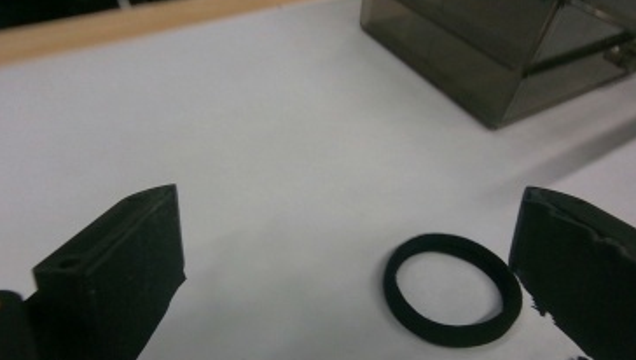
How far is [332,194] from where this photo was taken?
6.97 inches

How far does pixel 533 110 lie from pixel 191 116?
195 mm

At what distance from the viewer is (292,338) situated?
132mm

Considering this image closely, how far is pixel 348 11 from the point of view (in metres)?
0.305

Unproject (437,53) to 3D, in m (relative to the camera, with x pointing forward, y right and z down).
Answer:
(0.227, 0.070, -0.075)

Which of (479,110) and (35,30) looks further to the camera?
(35,30)

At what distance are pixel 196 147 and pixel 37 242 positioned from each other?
0.080 m

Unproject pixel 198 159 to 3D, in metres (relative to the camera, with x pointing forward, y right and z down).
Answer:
(0.189, -0.060, -0.010)

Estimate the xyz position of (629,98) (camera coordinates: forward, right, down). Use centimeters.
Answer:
(23.9, 19.4, -5.1)

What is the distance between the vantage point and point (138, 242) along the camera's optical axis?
0.073 m

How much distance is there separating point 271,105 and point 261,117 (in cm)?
1.3

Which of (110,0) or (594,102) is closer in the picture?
(594,102)

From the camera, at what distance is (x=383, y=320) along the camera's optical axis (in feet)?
0.450

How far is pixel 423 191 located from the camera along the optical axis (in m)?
0.180

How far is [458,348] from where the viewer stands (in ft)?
0.430

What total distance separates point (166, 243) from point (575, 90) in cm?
24.7

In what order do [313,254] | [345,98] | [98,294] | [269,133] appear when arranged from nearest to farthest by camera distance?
[98,294] < [313,254] < [269,133] < [345,98]

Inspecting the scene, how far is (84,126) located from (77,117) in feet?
0.033

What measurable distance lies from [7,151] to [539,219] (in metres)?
0.232

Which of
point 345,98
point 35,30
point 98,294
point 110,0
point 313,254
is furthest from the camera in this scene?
point 110,0

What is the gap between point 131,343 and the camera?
0.070 metres

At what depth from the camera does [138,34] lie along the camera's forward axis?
1.009 feet

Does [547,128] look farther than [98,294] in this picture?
Yes
